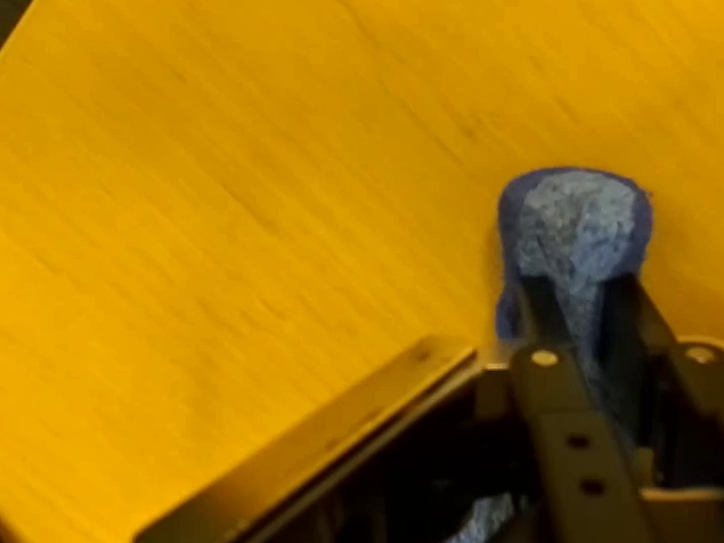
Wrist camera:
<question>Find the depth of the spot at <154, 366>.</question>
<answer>22.6 cm</answer>
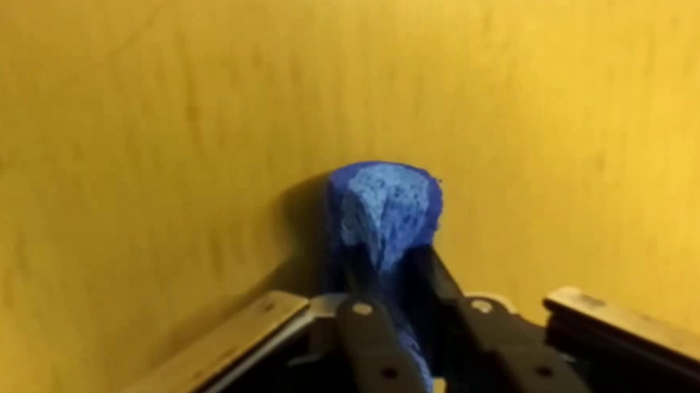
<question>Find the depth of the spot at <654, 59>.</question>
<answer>19.2 cm</answer>
